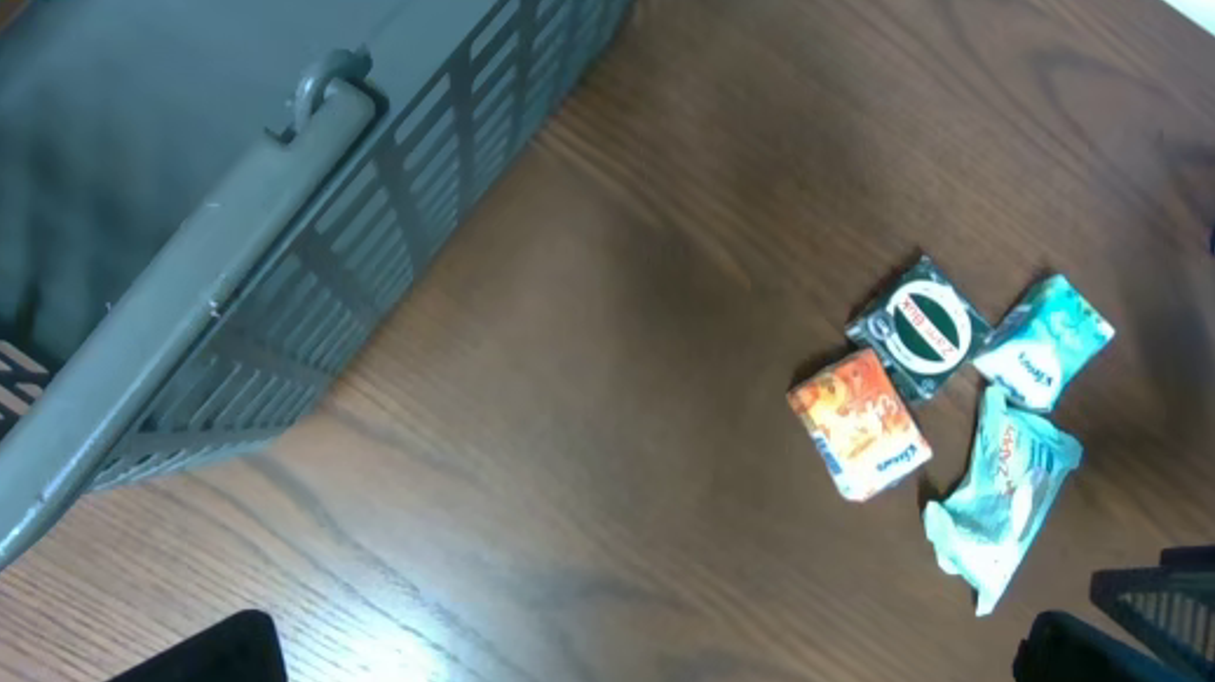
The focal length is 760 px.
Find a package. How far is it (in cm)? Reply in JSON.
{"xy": [983, 523], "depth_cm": 44.1}
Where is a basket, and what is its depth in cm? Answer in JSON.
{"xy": [134, 315], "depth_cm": 14.6}
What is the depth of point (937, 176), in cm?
49.1
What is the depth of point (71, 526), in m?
0.39
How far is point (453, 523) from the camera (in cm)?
42.0
